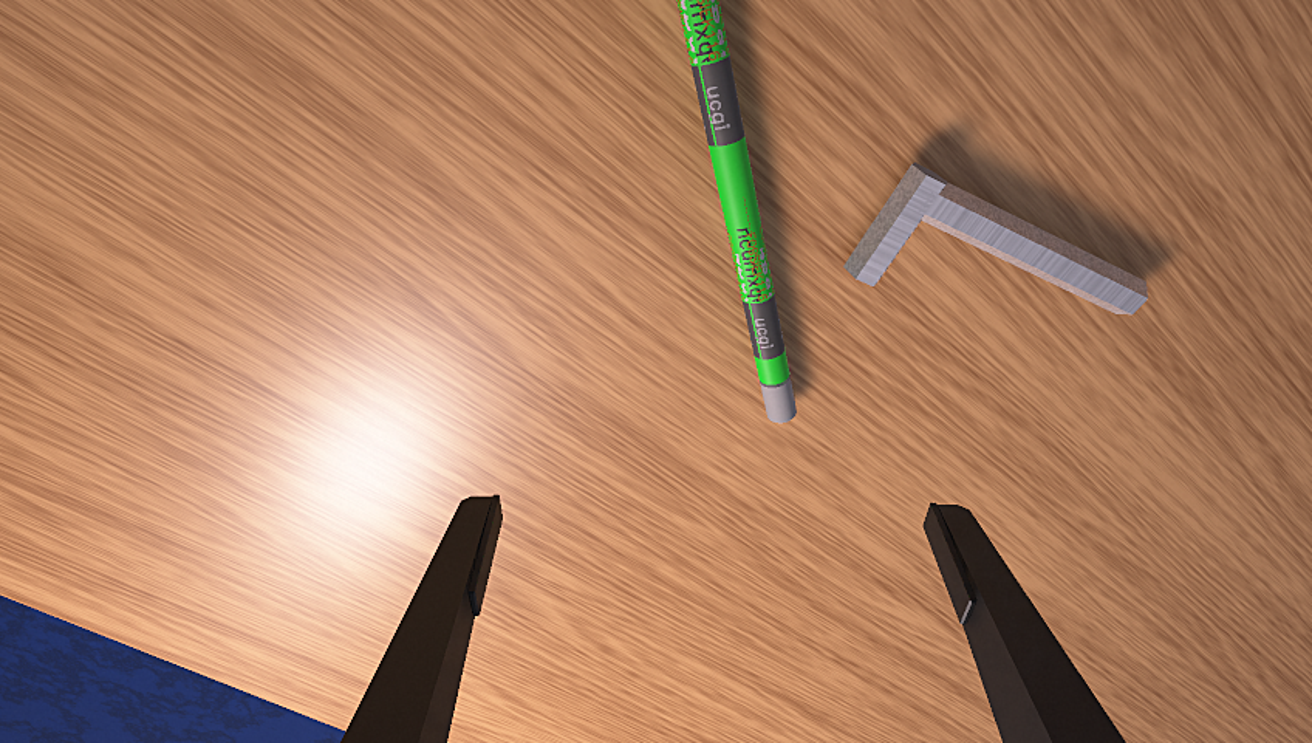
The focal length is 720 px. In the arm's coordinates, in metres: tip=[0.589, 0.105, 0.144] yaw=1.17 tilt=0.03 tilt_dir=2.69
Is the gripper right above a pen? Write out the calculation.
Pen: pixel (738, 198)
Going straight down, the gripper lands at: (695, 282)
Gap right in the image ≈ 0.008 m
Gap up in the image ≈ 0.025 m
Image right, in the arm's axes = (cos(yaw), sin(yaw)) = (cos(1.17), sin(1.17)) = (0.390, 0.921)
Image up, in the arm's axes = (-sin(yaw), cos(yaw)) = (-0.921, 0.390)
Move = gap right × image right + gap up × image up = 0.008 × (0.390, 0.921) + 0.025 × (-0.921, 0.390) = (-0.020, 0.017) m
Target = tip + move = (0.589, 0.105) + (-0.020, 0.017) = (0.569, 0.122) m
Distance to move = √((-0.020)² + 0.017²) = 0.026 m
Lined up (within 0.02 m)? 0.026 ≥ 0.02, so no
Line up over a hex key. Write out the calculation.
Hex key: pixel (990, 237)
Going straight down, the gripper lands at: (695, 282)
Gap right in the image ≈ 0.067 m
Gap up in the image ≈ 0.017 m
Image right, in the arm's axes = (cos(yaw), sin(yaw)) = (cos(1.17), sin(1.17)) = (0.390, 0.921)
Image up, in the arm's axes = (-sin(yaw), cos(yaw)) = (-0.921, 0.390)
Move = gap right × image right + gap up × image up = 0.067 × (0.390, 0.921) + 0.017 × (-0.921, 0.390) = (0.010, 0.068) m
Target = tip + move = (0.589, 0.105) + (0.010, 0.068) = (0.599, 0.173) m
Distance to move = √(0.010² + 0.068²) = 0.069 m
Lined up before moving (within 0.02 m)? 0.069 ≥ 0.02, so no
